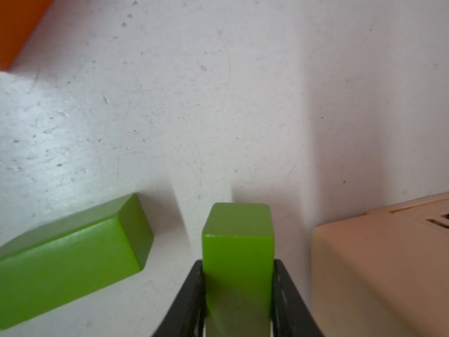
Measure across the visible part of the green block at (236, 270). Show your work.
Real size: about 2.8 cm
Edge pixels: (203, 270), (272, 270)
Size in pixels = 272 - 203 = 69 px
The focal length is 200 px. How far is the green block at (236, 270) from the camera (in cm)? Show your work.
Depth = focal length * real size / size in pixels = 200 * 2.8 / 69 = 8.1 cm
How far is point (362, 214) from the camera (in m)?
0.158
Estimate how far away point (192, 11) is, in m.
0.108
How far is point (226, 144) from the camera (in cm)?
12.4
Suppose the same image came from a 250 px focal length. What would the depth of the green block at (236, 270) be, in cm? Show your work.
Depth = focal length * real size / size in pixels = 250 * 2.8 / 69 = 10.1 cm
